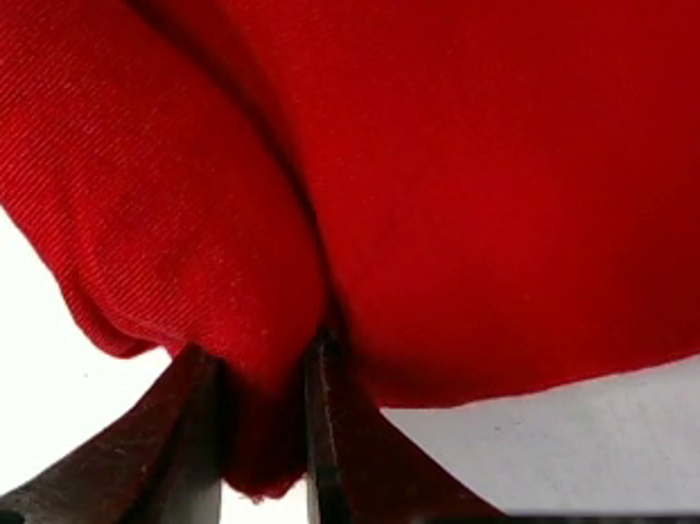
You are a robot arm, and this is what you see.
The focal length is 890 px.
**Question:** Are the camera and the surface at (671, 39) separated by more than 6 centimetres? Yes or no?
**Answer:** Yes

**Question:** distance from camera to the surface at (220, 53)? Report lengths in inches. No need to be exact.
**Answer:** 5 inches

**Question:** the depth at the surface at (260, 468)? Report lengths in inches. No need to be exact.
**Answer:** 5 inches

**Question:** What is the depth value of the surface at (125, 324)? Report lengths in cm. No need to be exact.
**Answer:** 13 centimetres

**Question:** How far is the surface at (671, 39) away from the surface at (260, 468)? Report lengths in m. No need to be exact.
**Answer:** 0.08 metres

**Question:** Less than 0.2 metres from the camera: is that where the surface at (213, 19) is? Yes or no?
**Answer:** Yes

